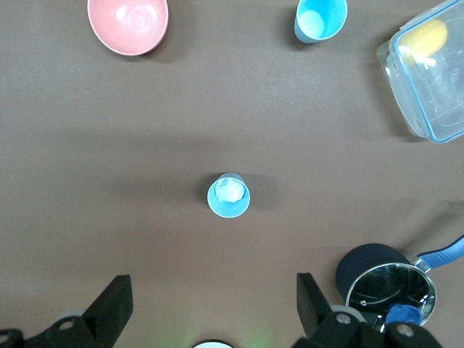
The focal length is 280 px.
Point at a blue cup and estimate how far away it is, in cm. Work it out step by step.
Position in the image: (229, 192)
Opposite edges: (214, 181), (244, 211)
Size in pixels = sqrt((244 - 214)^2 + (211 - 181)^2) = 42 px
Actual size: about 8.5 cm
Depth = focal length * actual size / size in pixels = 280 * 8.5 / 42 = 56.7 cm
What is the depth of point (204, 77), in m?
0.530
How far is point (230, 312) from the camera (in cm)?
66.1
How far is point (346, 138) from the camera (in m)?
0.550
